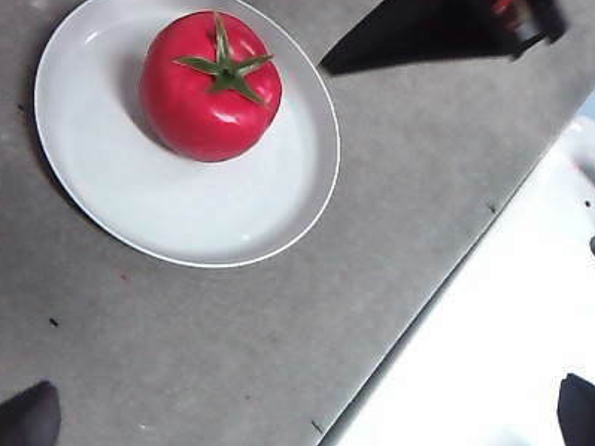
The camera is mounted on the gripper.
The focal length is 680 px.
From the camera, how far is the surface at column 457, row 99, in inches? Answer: It's about 21.0 in away.
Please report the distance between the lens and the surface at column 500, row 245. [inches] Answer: That's 19.9 in.
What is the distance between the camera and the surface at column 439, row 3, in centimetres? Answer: The depth is 26.0 cm.
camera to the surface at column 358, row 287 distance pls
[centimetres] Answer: I'd say 44.0 cm.
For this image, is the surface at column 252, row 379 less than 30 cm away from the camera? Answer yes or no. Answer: No
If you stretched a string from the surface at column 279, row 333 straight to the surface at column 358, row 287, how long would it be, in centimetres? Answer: About 6.5 cm apart.
